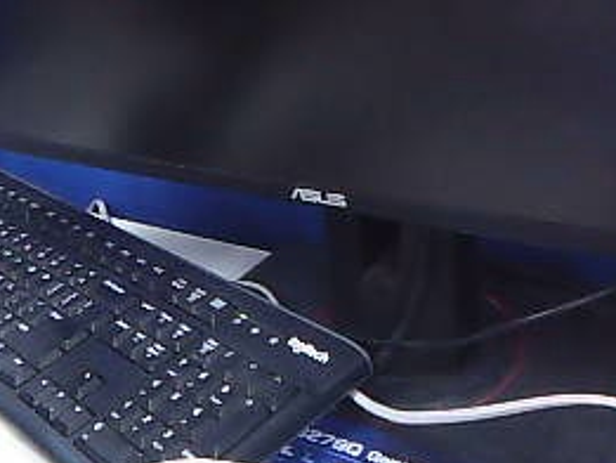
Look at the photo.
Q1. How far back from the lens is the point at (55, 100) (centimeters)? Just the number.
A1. 57.2

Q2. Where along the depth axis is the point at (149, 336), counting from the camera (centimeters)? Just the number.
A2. 60.5

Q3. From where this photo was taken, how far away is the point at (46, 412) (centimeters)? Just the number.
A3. 57.2

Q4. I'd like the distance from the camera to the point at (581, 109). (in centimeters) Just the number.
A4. 40.9

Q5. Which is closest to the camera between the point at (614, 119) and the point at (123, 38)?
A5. point at (614, 119)

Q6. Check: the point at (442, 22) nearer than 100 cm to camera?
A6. yes

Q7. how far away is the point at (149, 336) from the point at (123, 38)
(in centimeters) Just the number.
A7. 17.9

